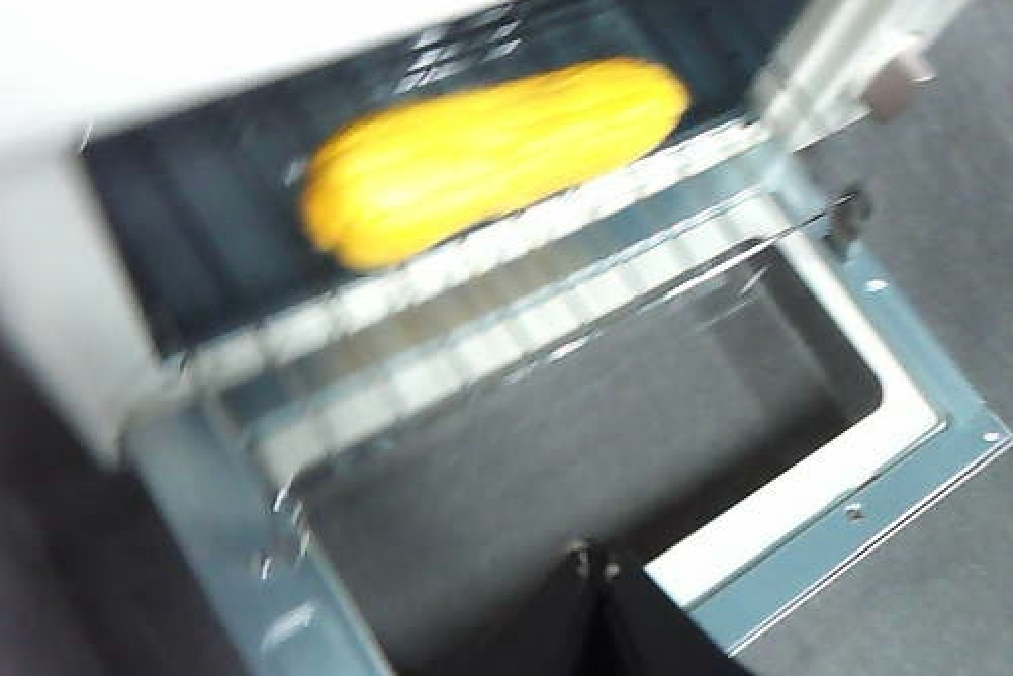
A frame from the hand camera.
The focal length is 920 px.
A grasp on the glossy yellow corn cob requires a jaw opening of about 3.8 cm.
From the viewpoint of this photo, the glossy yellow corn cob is 26.0 cm away.
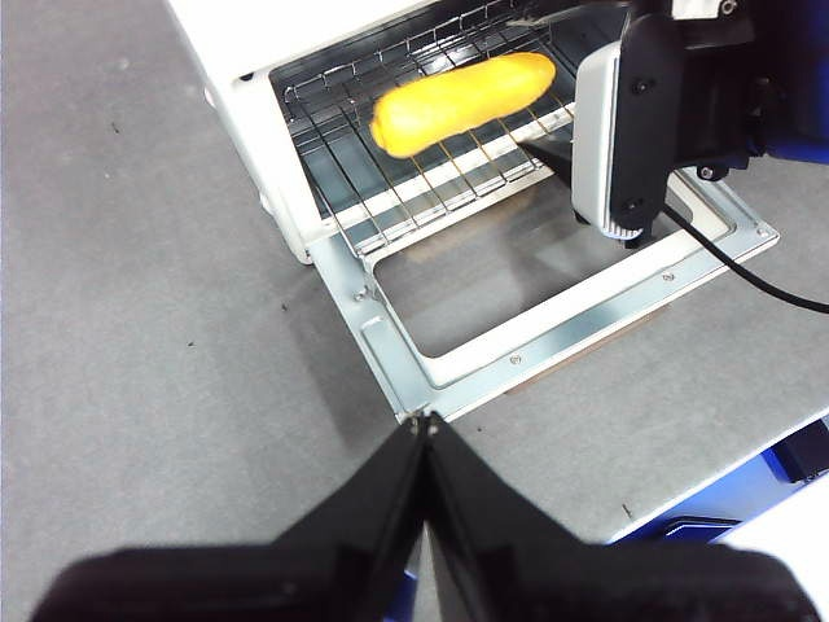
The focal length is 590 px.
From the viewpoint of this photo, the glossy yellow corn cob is 37.6 cm away.
